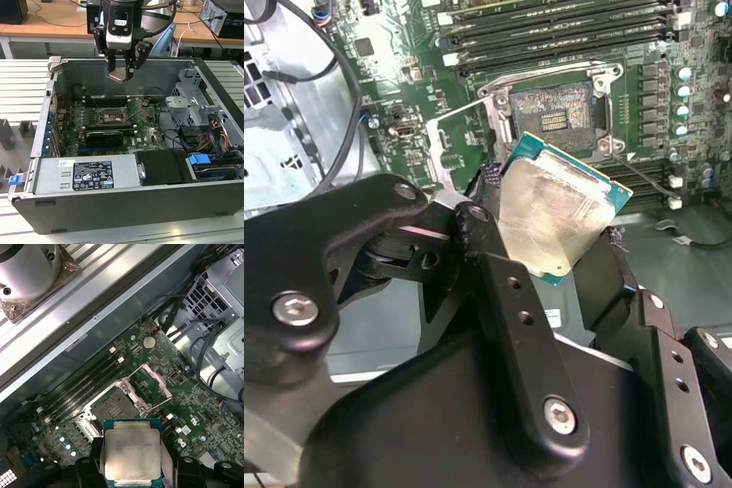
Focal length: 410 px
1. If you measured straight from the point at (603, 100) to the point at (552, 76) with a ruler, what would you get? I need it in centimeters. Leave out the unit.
4.1
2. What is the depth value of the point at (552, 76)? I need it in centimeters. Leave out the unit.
27.7
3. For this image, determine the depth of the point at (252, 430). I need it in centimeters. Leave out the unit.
5.7
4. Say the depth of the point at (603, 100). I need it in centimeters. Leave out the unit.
28.3
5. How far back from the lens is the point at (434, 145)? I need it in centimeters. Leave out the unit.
26.2
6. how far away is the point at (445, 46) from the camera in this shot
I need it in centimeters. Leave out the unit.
25.9
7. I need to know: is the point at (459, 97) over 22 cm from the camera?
Yes.
